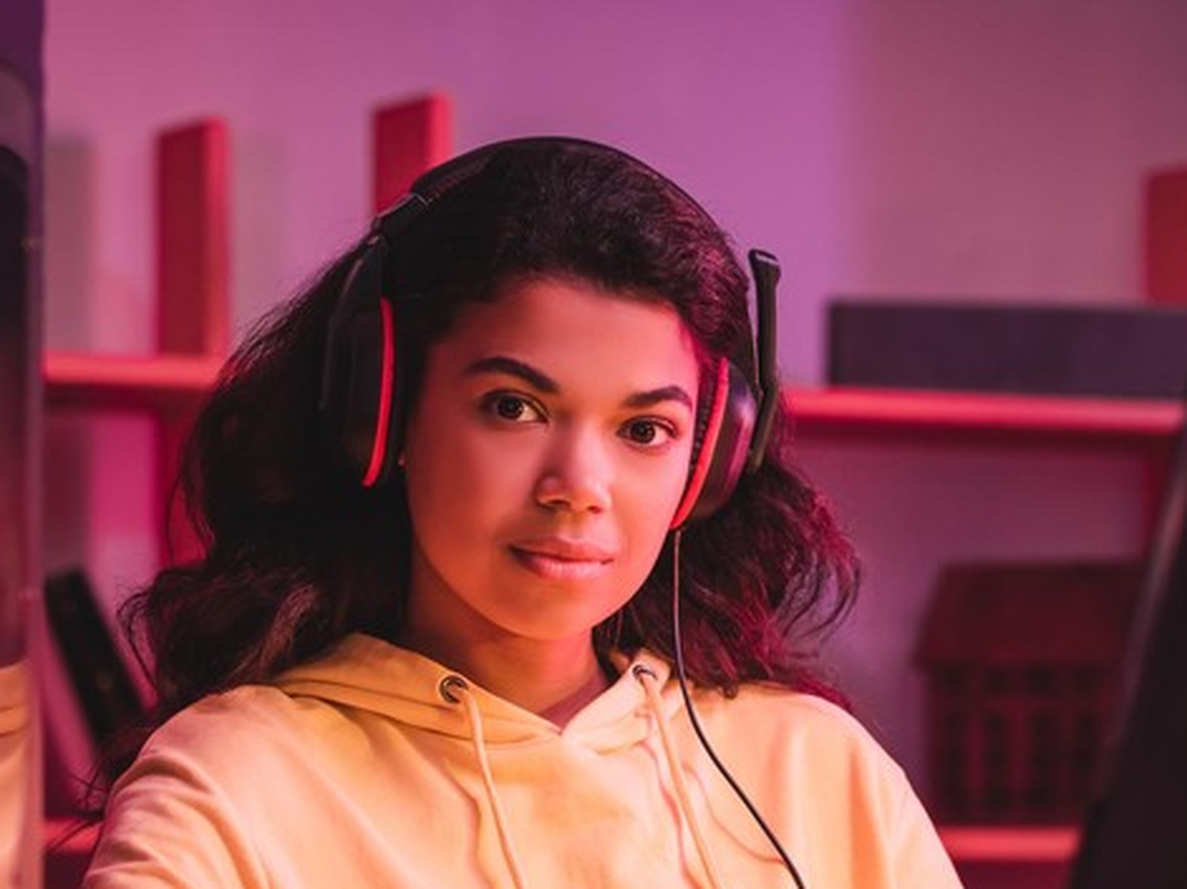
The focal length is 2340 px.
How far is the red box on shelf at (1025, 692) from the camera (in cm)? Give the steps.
Edges: (1025, 561), (1025, 825)
True size ≈ 29.8 cm
Apparent size = 825 - 561 = 264 px
Distance from the camera = focal length · true size / apparent size = 2340 · 29.8 / 264 = 264.1 cm
